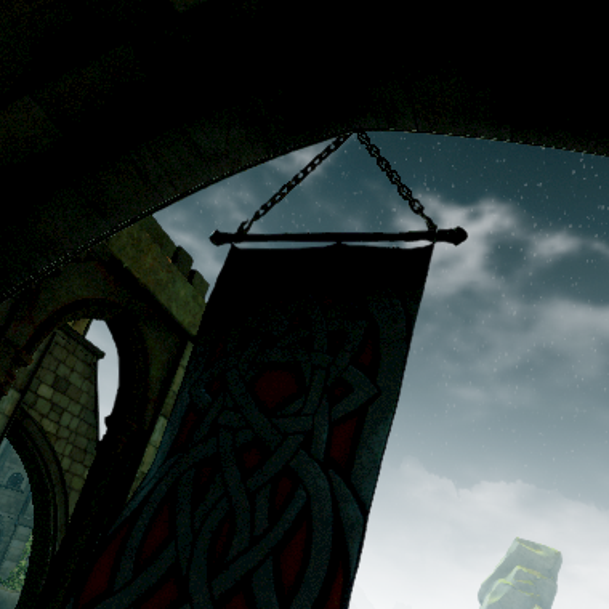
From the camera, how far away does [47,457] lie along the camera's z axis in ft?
35.6

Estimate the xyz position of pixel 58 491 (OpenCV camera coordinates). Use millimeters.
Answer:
(-5610, 4295, 11033)

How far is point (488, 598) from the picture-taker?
6632 centimetres

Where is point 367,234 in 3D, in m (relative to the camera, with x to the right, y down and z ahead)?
(0.45, -0.46, 3.84)

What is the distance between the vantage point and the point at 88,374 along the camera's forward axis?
471 inches

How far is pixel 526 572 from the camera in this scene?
221ft

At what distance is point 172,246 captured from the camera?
8721 millimetres

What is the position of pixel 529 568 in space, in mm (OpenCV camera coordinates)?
(32012, 37766, 68565)

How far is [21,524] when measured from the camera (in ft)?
95.8

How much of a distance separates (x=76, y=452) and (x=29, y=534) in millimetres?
23910

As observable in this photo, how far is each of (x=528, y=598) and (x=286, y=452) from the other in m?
78.7

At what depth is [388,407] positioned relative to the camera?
2.79 metres

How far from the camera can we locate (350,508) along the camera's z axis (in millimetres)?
2406

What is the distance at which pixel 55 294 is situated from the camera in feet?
21.8
